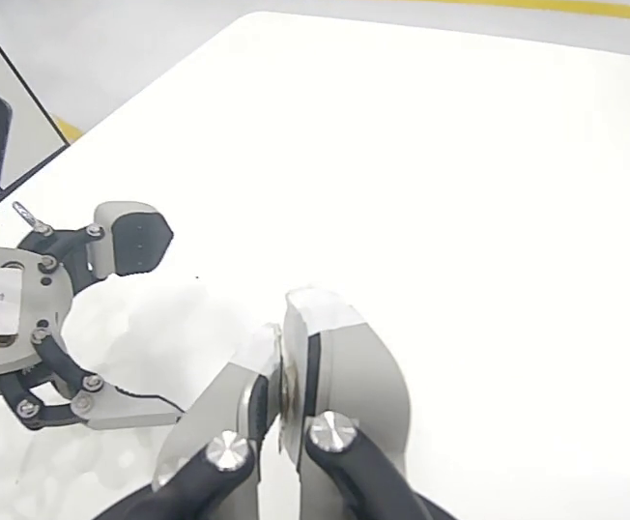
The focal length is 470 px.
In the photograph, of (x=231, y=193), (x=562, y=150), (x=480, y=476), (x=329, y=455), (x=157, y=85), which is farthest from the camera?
(x=157, y=85)

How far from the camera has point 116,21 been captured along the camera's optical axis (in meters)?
3.339

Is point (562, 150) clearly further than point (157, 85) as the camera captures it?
No

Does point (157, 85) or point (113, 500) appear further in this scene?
point (157, 85)

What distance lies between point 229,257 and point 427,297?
5.78 inches

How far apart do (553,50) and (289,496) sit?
0.398 metres

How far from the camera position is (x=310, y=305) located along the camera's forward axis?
103 millimetres

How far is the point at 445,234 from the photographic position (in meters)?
0.309

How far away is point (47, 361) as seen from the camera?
0.685 feet

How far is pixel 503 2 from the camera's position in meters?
1.971

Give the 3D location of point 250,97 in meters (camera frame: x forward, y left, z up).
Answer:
(0.504, 0.063, 0.169)

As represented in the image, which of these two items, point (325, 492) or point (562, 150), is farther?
point (562, 150)

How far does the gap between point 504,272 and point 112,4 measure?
4.278 meters

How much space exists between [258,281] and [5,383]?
17.1cm

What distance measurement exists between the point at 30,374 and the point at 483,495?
22.2 centimetres

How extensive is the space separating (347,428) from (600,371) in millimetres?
194

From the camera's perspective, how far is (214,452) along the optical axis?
79mm

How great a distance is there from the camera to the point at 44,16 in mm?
3962

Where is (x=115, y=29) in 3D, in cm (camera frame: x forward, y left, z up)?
(324.1, 134.7, 159.6)

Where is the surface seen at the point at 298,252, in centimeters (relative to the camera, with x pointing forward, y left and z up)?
(33.2, 0.8, 0.5)

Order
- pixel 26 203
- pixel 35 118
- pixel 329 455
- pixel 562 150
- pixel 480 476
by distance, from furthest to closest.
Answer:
pixel 35 118
pixel 26 203
pixel 562 150
pixel 480 476
pixel 329 455

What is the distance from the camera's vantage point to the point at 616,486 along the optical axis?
19.3 cm

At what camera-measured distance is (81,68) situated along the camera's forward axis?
2.919 metres
